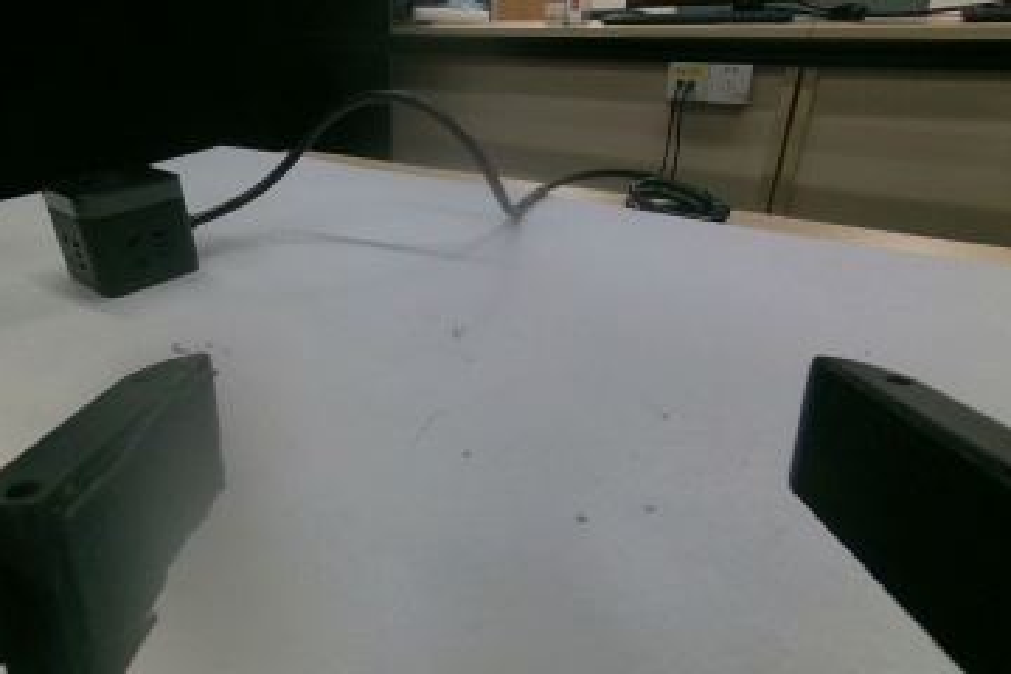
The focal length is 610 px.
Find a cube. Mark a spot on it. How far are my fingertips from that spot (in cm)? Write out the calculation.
Where the fingertips would meet: at (496, 372), depth ≈ 11.2 cm
Cube: at (119, 228), depth ≈ 32.5 cm
Forward = object depth - fingertip depth = 32.5 - 11.2 = 21.3 cm
Right of the fingertips ≈ -18.4 cm
Down from the fingertips ≈ -6.4 cm
Total distance = sqrt(forward^2 + right^2 + down^2) = sqrt(21.3^2 + (-18.4)^2 + (-6.4)^2) = 28.9 cm
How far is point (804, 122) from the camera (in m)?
1.312
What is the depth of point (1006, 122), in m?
1.146
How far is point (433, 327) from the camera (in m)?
0.297
